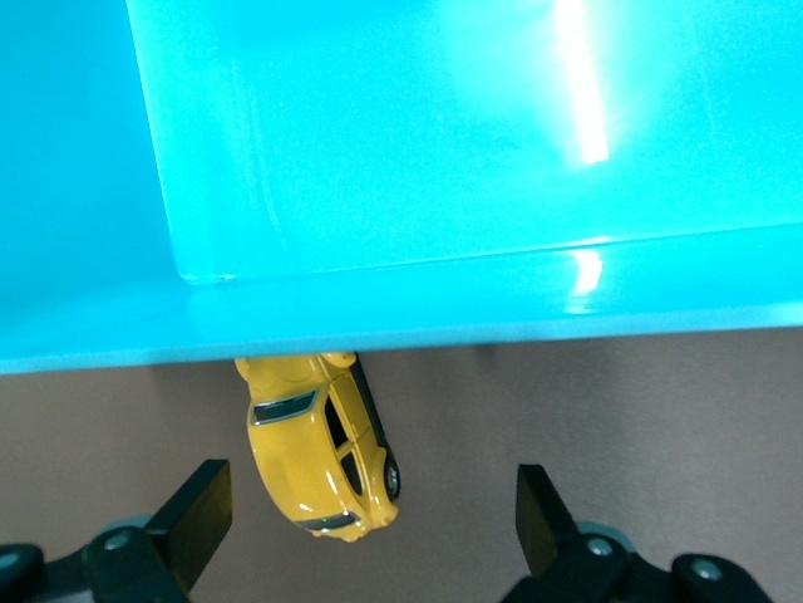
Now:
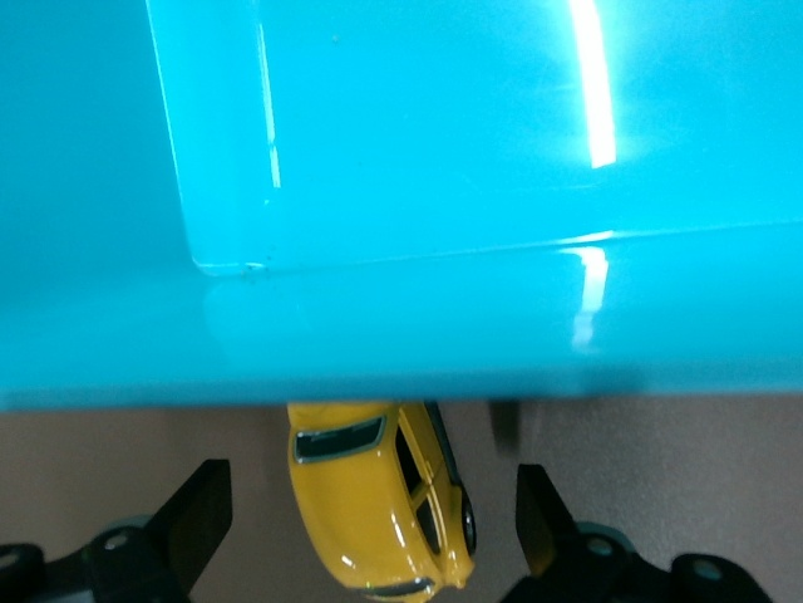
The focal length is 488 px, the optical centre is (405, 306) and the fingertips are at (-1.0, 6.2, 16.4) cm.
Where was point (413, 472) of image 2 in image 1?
[340, 432]
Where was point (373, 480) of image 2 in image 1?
[308, 438]
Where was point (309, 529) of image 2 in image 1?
[263, 477]
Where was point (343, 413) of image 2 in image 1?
[288, 388]
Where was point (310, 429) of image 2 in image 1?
[264, 400]
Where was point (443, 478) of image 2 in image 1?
[369, 439]
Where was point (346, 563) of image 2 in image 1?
[291, 502]
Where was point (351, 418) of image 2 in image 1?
[294, 392]
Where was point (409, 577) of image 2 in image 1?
[339, 512]
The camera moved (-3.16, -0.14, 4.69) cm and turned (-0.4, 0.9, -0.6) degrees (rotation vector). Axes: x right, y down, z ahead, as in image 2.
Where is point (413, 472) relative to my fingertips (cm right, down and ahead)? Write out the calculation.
Match in image 1: (340, 432)
Lens distortion: small
Without the rotation = (340, 432) rotated by (0.4, -0.9, 0.6) degrees = (331, 428)
Shift in x = 331 - 413 = -82 px
Pixels from centre = 331 - 405 = -74 px
Depth = (focal length * move right - pixels from centre * move ahead) / shift = (488 * (-3.16) - (-74) * 4.69) / (-82) = (-1542.08 - (-347.06)) / (-82) = -1195.02 / (-82) = 14.6 cm
Right of the camera = (x - centre x) * depth / focal length = (413 - 405) * 14.6 / 488 = 0.2 cm
Down from the camera = (y - centre y) * depth / focal length = (472 - 306) * 14.6 / 488 = 5.0 cm
From the fingertips = (right, down, depth) - fingertips = (0.2, 5.0, 14.6) - (-1.0, 6.2, 16.4) = (1.2, -1.2, -1.8) cm
Would closing now pinch that exact spot? maybe
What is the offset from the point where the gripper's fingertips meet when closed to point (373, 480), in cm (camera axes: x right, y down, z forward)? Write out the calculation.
Match in image 1: (308, 438)
Lens distortion: small
Without the rotation = (308, 438) rotated by (0.4, -0.9, 0.6) degrees = (299, 434)
Shift in x = 299 - 373 = -74 px
Pixels from centre = 299 - 405 = -106 px
Depth = (focal length * move right - pixels from centre * move ahead) / shift = (488 * (-3.16) - (-106) * 4.69) / (-74) = (-1542.08 - (-497.14)) / (-74) = -1044.94 / (-74) = 14.1 cm
Right of the camera = (x - centre x) * depth / focal length = (373 - 405) * 14.1 / 488 = -0.9 cm
Down from the camera = (y - centre y) * depth / focal length = (480 - 306) * 14.1 / 488 = 5.0 cm
From the fingertips = (right, down, depth) - fingertips = (-0.9, 5.0, 14.1) - (-1.0, 6.2, 16.4) = (0.1, -1.2, -2.3) cm
Would closing now pinch that exact spot? maybe
